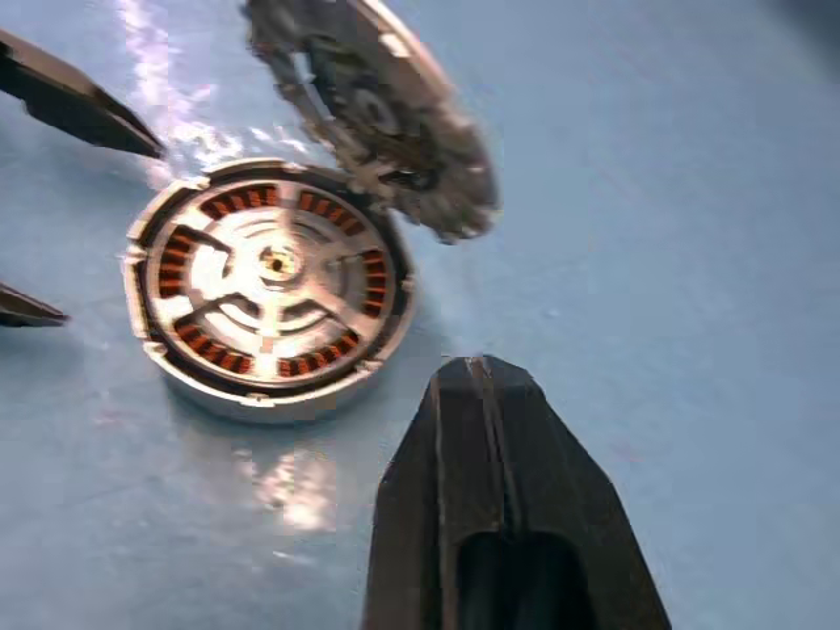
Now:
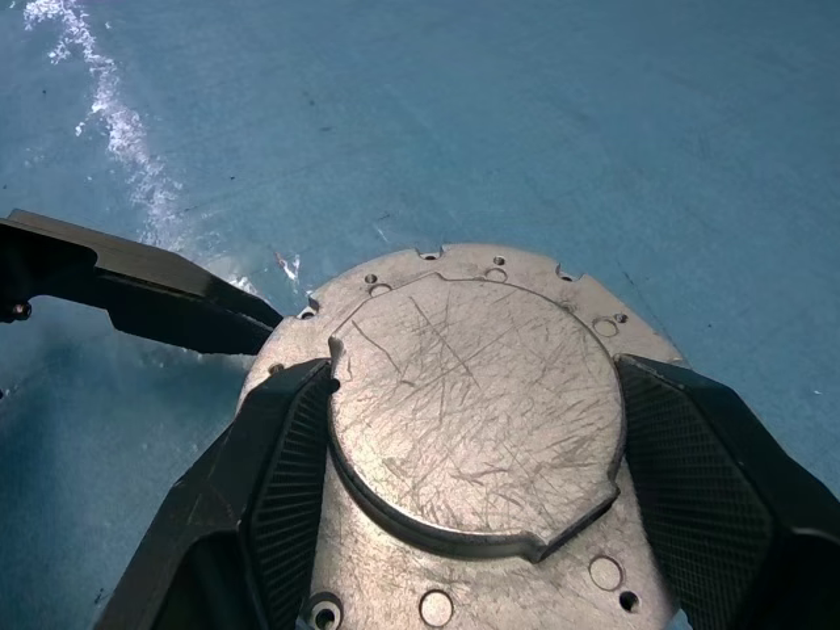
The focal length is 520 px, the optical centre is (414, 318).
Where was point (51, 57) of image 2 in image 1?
out of view
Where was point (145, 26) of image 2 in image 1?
out of view
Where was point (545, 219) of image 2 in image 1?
hidden
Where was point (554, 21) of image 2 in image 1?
[491, 0]
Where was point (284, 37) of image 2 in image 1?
out of view
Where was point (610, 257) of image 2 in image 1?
hidden
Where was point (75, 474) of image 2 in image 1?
[28, 268]
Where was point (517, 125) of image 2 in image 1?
hidden
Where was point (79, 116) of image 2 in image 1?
out of view
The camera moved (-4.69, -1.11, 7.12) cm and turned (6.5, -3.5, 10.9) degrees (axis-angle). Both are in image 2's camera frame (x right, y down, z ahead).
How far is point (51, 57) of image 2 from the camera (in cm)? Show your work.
Same point in image 1: out of view, so can't triangulate
Depth: about 27.1 cm
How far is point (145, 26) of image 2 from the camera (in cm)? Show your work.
Same point in image 1: out of view, so can't triangulate
Depth: about 29.1 cm
